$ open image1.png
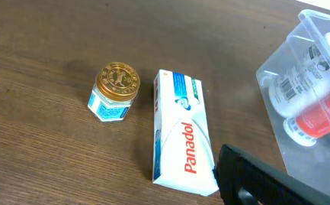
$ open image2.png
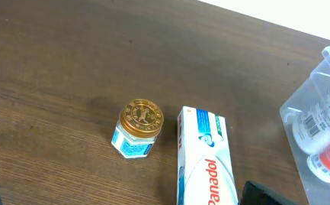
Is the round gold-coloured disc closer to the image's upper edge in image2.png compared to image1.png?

no

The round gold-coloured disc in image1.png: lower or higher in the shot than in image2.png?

higher

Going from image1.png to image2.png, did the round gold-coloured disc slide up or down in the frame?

down

